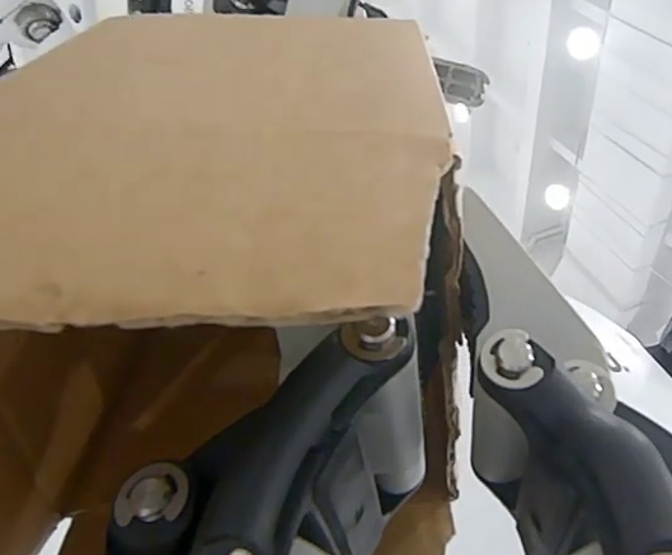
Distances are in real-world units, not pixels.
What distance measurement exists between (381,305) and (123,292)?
2.5cm

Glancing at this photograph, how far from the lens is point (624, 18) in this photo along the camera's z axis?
14.527 ft

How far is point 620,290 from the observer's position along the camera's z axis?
5391 millimetres

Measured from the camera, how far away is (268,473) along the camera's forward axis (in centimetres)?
7.8

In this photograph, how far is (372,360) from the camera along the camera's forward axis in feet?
0.28

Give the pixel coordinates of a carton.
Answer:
(98, 172)

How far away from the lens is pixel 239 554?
0.227ft

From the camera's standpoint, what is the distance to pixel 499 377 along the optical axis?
0.09 metres

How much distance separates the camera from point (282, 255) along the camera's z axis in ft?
0.22

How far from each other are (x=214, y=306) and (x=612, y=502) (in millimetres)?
49

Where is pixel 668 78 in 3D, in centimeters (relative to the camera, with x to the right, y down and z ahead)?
(256.4, -152.8, 422.9)

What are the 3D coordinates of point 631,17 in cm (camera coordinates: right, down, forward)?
(234.9, -207.4, 435.8)

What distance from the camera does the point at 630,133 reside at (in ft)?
15.48

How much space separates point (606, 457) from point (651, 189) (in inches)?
210.15
